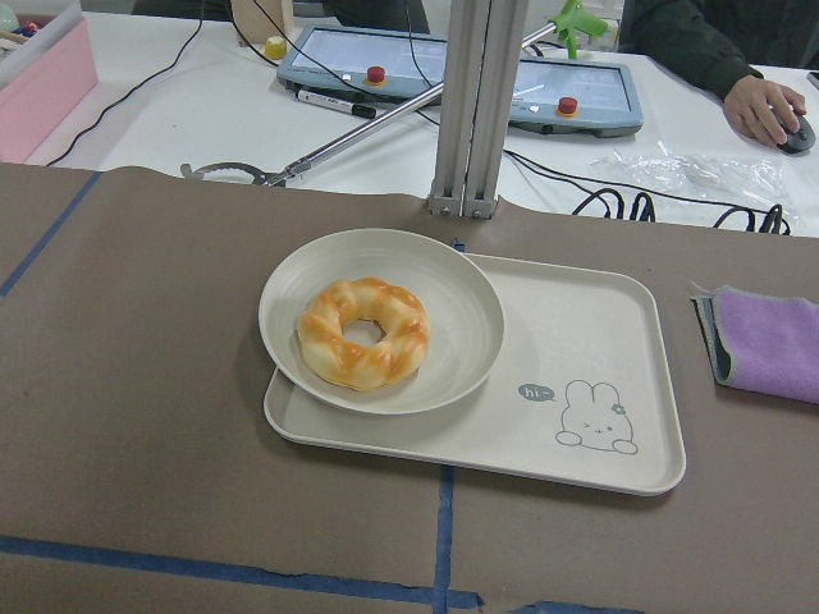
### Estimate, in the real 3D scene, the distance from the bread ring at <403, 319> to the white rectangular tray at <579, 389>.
Roughly 6 inches.

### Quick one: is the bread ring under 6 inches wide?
Yes.

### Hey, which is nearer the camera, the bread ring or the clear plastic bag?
The bread ring.

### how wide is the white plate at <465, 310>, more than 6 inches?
Yes.

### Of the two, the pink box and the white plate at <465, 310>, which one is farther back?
The pink box.

